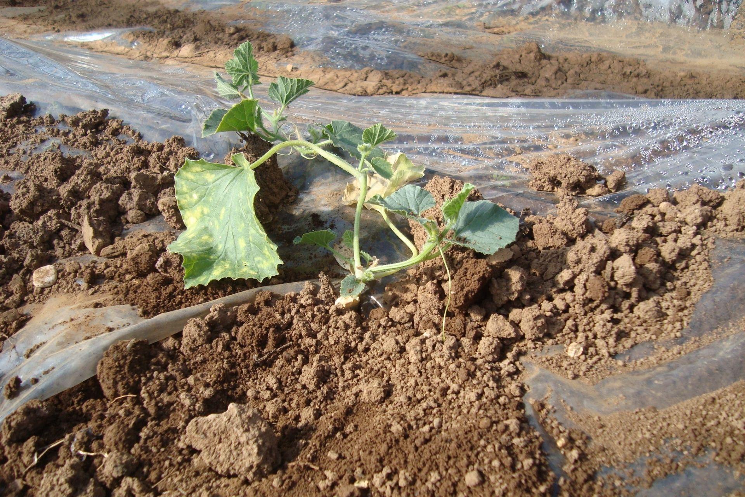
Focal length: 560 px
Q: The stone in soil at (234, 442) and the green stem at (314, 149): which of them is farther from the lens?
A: green stem
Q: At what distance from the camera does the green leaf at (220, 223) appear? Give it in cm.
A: 50.4
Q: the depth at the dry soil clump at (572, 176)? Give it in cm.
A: 58.7
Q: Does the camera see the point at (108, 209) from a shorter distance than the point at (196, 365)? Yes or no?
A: No
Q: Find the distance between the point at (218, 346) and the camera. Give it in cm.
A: 45.6
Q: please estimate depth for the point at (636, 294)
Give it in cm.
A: 47.9
